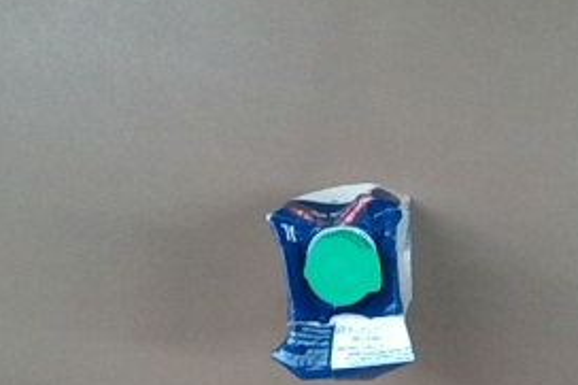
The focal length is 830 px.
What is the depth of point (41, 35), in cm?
53.4
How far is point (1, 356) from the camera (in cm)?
57.1
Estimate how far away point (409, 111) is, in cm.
53.6
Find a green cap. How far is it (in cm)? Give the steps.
Pixel: (341, 258)
Edge pixels: (325, 230), (360, 300)
Span in pixels = √((360 - 325)² + (300 - 230)²) = 78 px
Actual span ≈ 3.4 cm
Distance from the camera = focal length · actual span / span in pixels = 830 · 3.4 / 78 = 36.2 cm
